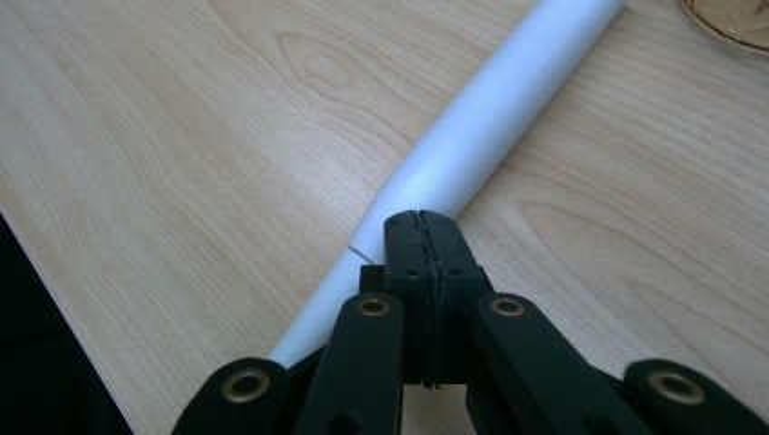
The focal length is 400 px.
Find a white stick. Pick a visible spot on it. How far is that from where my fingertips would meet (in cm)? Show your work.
Where the fingertips would meet: pixel (414, 240), depth ≈ 11.2 cm
White stick: pixel (490, 116), depth ≈ 12.6 cm
Ahead = object depth - fingertip depth = 12.6 - 11.2 = 1.4 cm
Right of the fingertips ≈ 2.5 cm
Down from the fingertips ≈ -3.9 cm
Straight-line distance = √(ahead² + right² + down²) = √(1.4² + 2.5² + (-3.9)²) = 4.8 cm
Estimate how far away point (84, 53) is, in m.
0.18
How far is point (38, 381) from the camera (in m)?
0.13
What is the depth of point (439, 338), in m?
0.07
